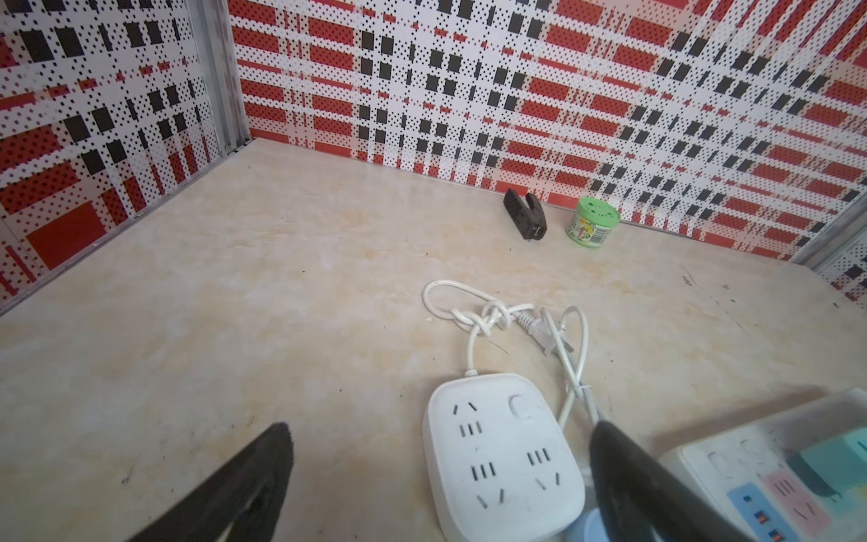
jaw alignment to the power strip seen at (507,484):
4.3 centimeters right and 11.2 centimeters down
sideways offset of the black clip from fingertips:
14.1 centimeters right
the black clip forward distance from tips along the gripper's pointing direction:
39.0 centimeters
